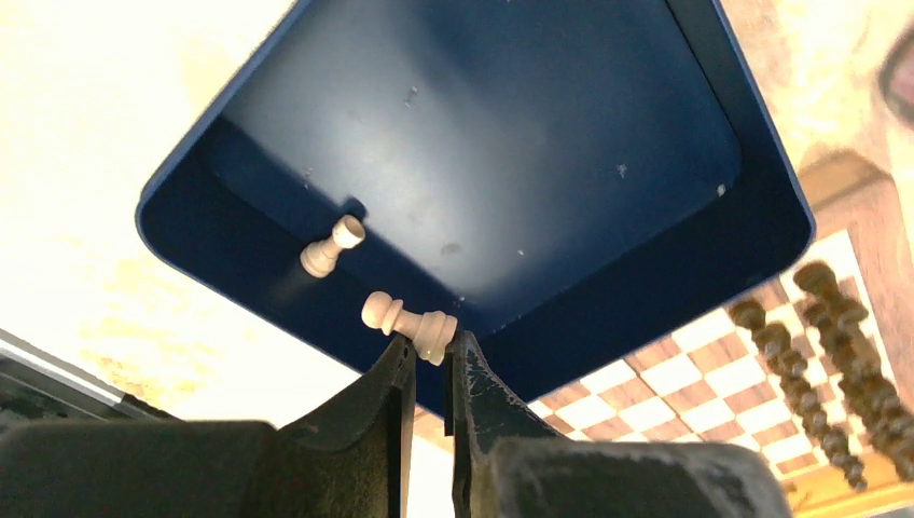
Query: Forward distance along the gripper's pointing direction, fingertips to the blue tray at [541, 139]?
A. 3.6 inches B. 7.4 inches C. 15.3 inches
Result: A.
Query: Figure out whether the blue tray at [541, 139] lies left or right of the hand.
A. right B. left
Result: A.
